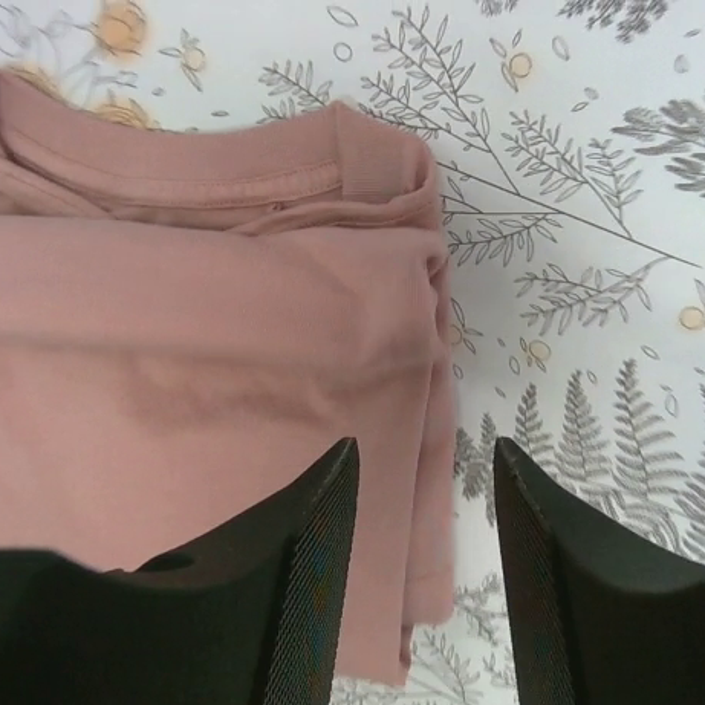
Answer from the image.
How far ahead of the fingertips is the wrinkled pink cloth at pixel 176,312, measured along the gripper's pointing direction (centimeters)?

~6.5 cm

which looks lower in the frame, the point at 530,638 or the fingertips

the point at 530,638

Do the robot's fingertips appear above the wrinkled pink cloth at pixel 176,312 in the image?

no

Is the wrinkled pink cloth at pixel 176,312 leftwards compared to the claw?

yes

